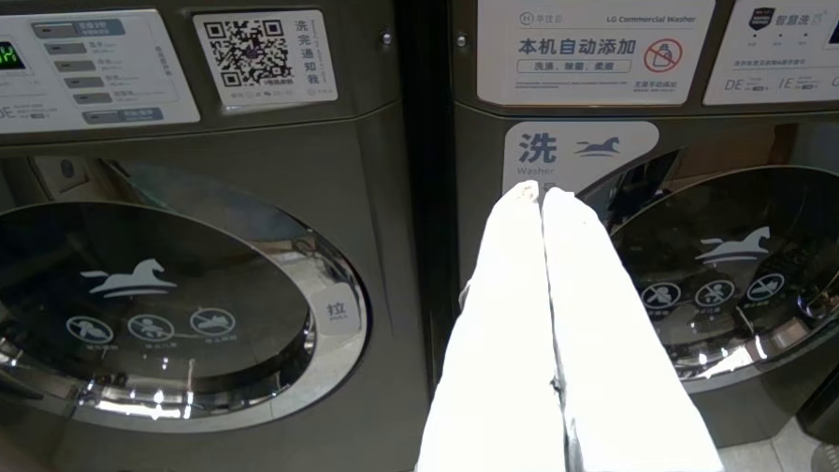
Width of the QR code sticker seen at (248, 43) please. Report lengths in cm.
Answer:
around 6.1 cm
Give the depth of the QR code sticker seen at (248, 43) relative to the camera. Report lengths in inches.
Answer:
around 19.6 in
